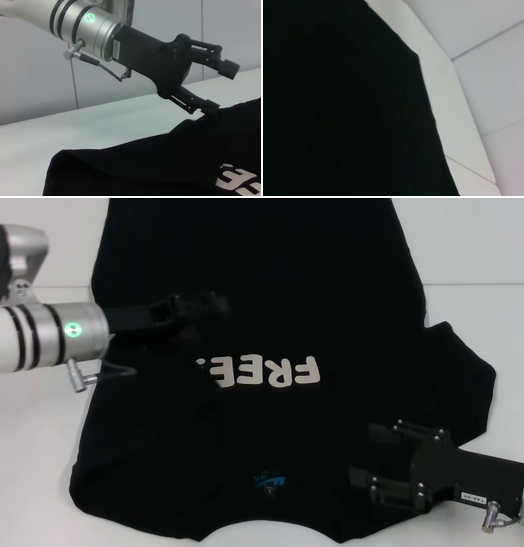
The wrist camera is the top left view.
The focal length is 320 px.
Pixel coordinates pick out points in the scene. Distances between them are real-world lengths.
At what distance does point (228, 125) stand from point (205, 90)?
292mm

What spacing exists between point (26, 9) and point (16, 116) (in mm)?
413

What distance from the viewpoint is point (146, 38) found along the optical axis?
1.456 ft

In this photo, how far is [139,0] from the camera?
868 millimetres

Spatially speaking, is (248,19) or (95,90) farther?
(248,19)

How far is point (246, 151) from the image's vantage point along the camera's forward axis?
0.475 metres

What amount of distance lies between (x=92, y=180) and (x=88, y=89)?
1.548ft

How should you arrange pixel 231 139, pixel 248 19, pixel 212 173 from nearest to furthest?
pixel 212 173
pixel 231 139
pixel 248 19

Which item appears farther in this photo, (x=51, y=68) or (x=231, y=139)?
(x=51, y=68)

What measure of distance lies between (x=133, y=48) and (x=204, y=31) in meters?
0.575

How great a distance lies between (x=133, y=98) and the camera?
86.2 cm

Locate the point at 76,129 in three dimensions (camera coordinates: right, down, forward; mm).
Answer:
(-110, 63, 662)

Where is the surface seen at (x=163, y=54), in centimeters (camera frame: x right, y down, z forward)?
(4.5, -5.9, 43.8)

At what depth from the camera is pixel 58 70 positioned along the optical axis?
2.743ft

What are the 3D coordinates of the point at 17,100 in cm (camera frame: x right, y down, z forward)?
(-27.9, 0.5, 81.3)

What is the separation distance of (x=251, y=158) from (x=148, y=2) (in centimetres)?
55.6

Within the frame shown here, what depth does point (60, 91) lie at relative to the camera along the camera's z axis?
0.849 m

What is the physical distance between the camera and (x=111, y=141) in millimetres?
581

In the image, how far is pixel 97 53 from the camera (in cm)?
46.1

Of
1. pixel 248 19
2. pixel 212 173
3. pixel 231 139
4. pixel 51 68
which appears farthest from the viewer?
pixel 248 19

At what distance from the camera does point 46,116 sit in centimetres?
77.3

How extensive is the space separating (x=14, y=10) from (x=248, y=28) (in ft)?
2.537
